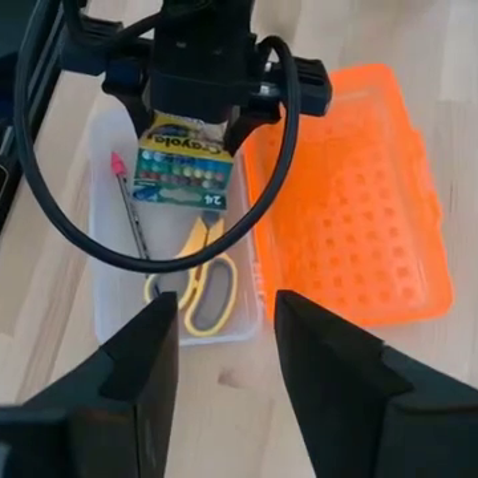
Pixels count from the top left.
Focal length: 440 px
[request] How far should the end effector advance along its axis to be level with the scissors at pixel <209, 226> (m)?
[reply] 0.260 m.
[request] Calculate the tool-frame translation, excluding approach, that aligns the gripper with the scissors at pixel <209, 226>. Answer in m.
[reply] Right by 0.007 m, then down by 0.065 m.
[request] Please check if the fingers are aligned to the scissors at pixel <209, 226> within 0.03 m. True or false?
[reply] False.
